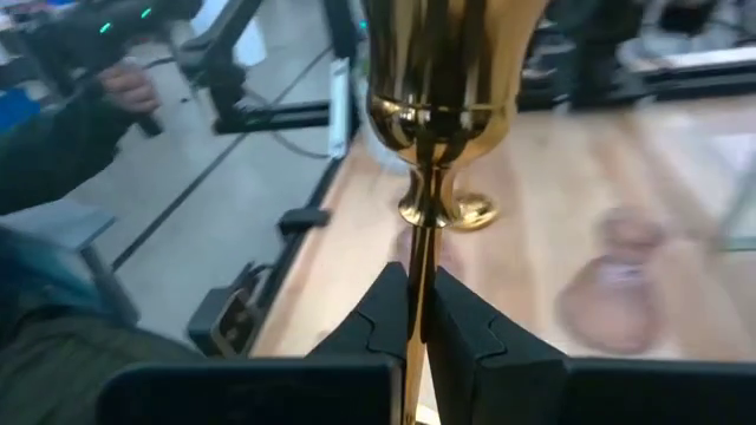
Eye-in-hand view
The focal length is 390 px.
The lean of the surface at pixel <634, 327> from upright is 85°.
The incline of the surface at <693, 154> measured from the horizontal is 0°.
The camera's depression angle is 37°.
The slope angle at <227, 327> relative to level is 84°.
